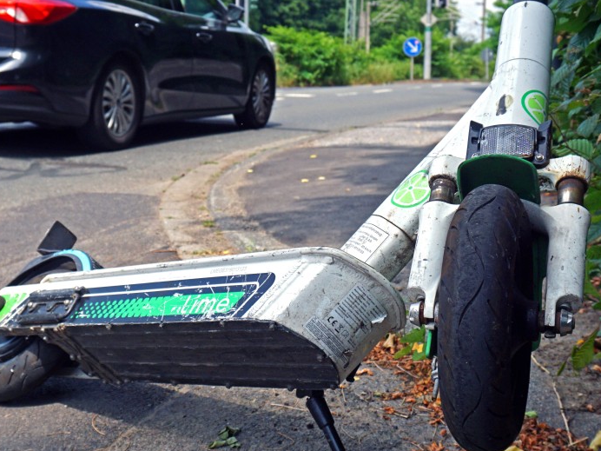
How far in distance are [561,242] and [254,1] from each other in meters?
35.8

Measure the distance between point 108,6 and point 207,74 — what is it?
160 cm

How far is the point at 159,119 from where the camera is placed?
9086 millimetres

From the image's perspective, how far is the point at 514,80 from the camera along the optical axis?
89.7 inches

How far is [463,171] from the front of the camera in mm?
2021

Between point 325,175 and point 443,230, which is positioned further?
point 325,175

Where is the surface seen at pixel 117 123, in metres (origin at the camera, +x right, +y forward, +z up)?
(-1.55, 8.47, 0.86)

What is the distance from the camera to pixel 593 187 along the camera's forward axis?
3.12 metres

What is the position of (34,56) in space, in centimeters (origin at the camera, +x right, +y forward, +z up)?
(-203, 755, 129)

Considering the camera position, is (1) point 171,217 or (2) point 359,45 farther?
(2) point 359,45

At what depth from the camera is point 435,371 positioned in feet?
6.53

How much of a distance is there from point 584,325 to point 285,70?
31.3 meters

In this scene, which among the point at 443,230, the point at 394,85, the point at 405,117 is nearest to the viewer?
the point at 443,230

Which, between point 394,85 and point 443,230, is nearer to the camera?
point 443,230

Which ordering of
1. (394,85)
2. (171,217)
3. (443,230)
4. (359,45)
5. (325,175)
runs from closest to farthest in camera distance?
(443,230) → (171,217) → (325,175) → (394,85) → (359,45)

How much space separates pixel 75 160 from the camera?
7836 millimetres

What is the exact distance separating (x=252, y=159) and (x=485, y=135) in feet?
18.8

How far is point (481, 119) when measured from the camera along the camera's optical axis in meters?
2.27

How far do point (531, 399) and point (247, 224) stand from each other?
8.01ft

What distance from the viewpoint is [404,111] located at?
15.4 m

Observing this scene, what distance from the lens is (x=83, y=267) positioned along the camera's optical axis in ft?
9.26

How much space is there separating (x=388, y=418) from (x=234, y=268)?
0.74 metres

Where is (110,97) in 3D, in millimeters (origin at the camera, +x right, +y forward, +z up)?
(-1586, 8348, 1068)
